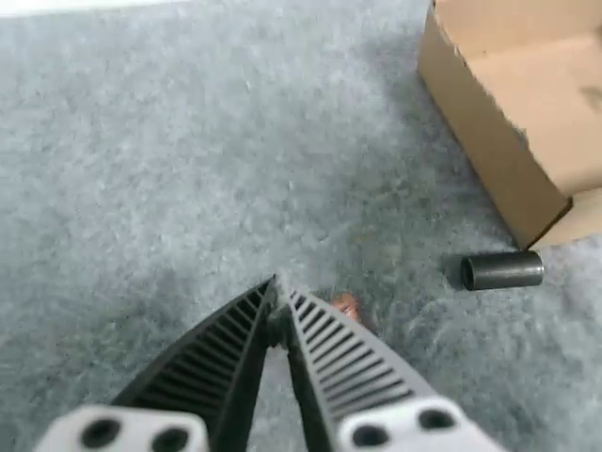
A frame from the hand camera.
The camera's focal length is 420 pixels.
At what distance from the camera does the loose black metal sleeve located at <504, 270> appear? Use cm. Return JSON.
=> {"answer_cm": 20.5}
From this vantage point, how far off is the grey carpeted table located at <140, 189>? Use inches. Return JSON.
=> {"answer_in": 10.0}
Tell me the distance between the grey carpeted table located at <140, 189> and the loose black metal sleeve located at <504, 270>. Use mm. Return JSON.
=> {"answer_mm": 205}
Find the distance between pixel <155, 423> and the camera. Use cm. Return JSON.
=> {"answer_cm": 7.6}
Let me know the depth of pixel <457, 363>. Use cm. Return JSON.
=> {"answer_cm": 19.8}
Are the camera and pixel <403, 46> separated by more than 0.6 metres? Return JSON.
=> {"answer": false}
